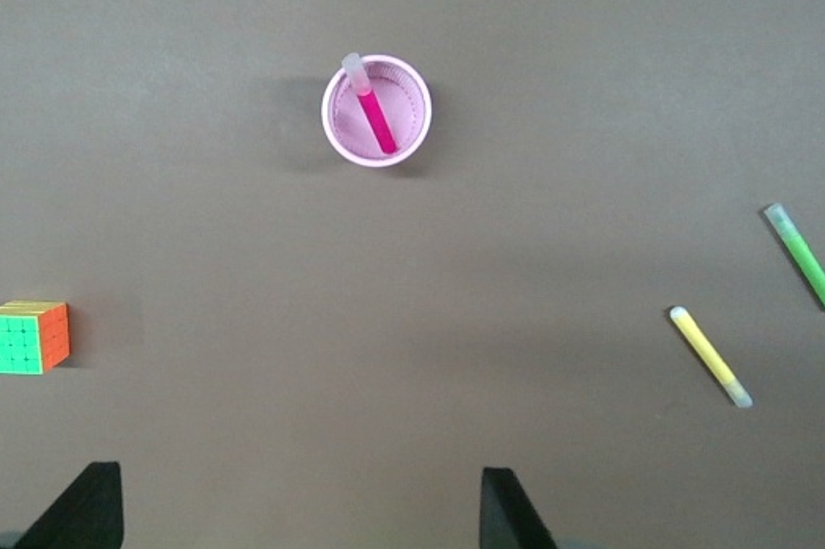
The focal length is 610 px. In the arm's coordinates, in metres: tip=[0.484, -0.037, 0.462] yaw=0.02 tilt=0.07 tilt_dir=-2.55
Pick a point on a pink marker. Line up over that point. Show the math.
Pink marker: pixel (355, 68)
Spot straight below the gripper: (356, 276)
Gap right in the image ≈ 0.005 m
Gap up in the image ≈ 0.183 m
Image right, in the arm's axes = (cos(yaw), sin(yaw)) = (cos(0.02), sin(0.02)) = (1.000, 0.020)
Image up, in the arm's axes = (-sin(yaw), cos(yaw)) = (-0.020, 1.000)
Move = gap right * image right + gap up * image up = 0.005 * (1.000, 0.020) + 0.183 * (-0.020, 1.000) = (0.001, 0.183) m
Goal = tip + move = (0.484, -0.037) + (0.001, 0.183) = (0.485, 0.146) m
Distance to move = sqrt(0.001^2 + 0.183^2) = 0.183 m
Lined up to begin with (within 0.02 m)? 0.183 >= 0.02, so no
